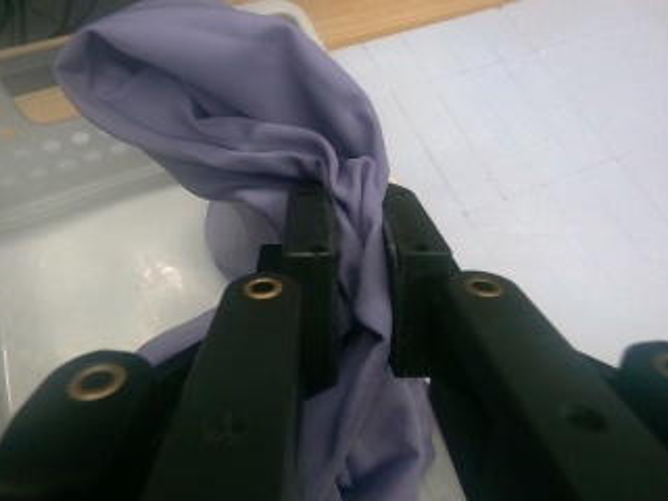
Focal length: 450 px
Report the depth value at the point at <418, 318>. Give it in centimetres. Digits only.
8.9

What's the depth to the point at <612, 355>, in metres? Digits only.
0.254

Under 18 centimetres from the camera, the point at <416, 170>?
Nope

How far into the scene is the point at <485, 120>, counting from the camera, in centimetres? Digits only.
31.3

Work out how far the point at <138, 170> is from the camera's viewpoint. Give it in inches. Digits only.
10.6

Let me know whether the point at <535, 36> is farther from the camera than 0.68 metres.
Nope

